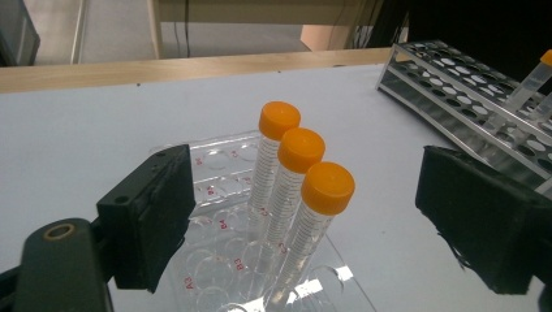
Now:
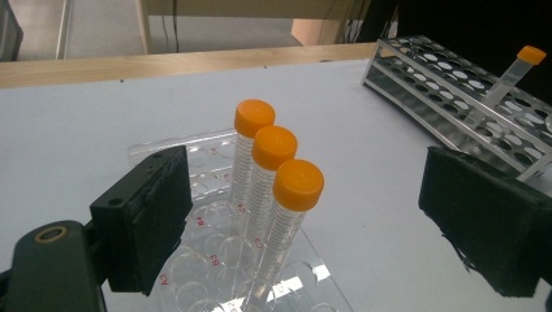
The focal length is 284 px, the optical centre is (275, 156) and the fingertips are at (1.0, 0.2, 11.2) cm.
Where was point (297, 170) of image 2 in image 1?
[327, 173]
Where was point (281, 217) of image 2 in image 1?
[309, 221]
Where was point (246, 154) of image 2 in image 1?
[270, 156]
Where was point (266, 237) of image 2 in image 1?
[290, 241]
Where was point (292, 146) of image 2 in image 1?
[320, 148]
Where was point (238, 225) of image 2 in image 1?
[258, 229]
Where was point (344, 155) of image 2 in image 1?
[361, 159]
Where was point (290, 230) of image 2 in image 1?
[317, 235]
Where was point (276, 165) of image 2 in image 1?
[305, 168]
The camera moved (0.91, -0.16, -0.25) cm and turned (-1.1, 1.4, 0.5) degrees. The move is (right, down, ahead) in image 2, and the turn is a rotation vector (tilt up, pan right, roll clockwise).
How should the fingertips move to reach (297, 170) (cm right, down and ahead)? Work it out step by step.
Same point in image 1: (327, 173)
Lens distortion: small
Without the rotation = (327, 173) rotated by (1.1, -1.4, -0.5) degrees = (320, 167)
Shift in x = 320 - 297 = 23 px
Pixels from centre = 320 - 275 = 45 px
Depth = (focal length * move right - pixels from centre * move ahead) / shift = (284 * 0.91 - 45 * (-0.25)) / 23 = (258.44 - (-11.25)) / 23 = 269.69 / 23 = 11.7 cm
Right of the camera = (x - centre x) * depth / focal length = (297 - 275) * 11.7 / 284 = 0.9 cm
Down from the camera = (y - centre y) * depth / focal length = (170 - 156) * 11.7 / 284 = 0.6 cm
Offset = (right, down, depth) - fingertips = (0.9, 0.6, 11.7) - (1.0, 0.2, 11.2) = (-0.1, 0.4, 0.5) cm
Between the fingers? yes
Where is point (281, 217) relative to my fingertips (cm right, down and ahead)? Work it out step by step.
Same point in image 1: (309, 221)
Lens distortion: small
Without the rotation = (309, 221) rotated by (1.1, -1.4, -0.5) degrees = (302, 215)
Shift in x = 302 - 281 = 21 px
Pixels from centre = 302 - 275 = 27 px
Depth = (focal length * move right - pixels from centre * move ahead) / shift = (284 * 0.91 - 27 * (-0.25)) / 21 = (258.44 - (-6.75)) / 21 = 265.19 / 21 = 12.6 cm
Right of the camera = (x - centre x) * depth / focal length = (281 - 275) * 12.6 / 284 = 0.3 cm
Down from the camera = (y - centre y) * depth / focal length = (217 - 156) * 12.6 / 284 = 2.7 cm
Offset = (right, down, depth) - fingertips = (0.3, 2.7, 12.6) - (1.0, 0.2, 11.2) = (-0.7, 2.5, 1.4) cm
Between the fingers? no
